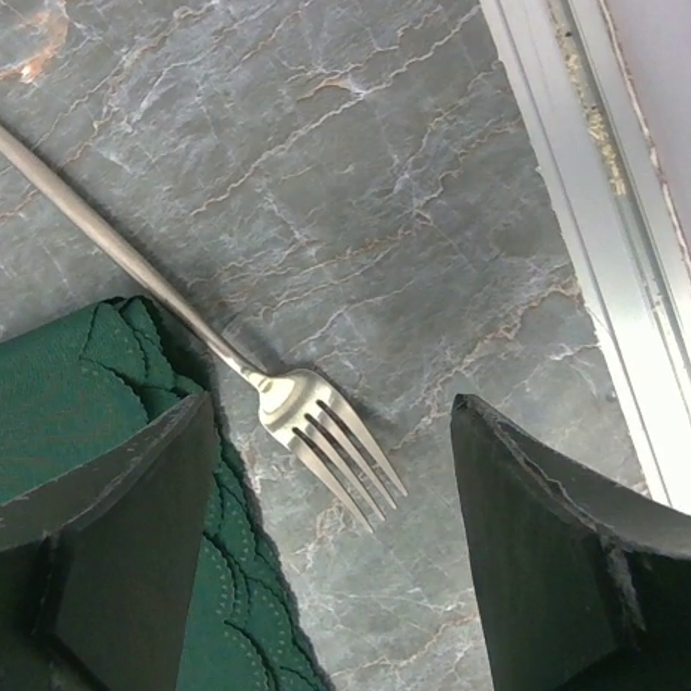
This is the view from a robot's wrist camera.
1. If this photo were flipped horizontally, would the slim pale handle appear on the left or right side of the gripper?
Right.
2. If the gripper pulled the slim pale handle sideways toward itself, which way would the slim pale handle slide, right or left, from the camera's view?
Right.
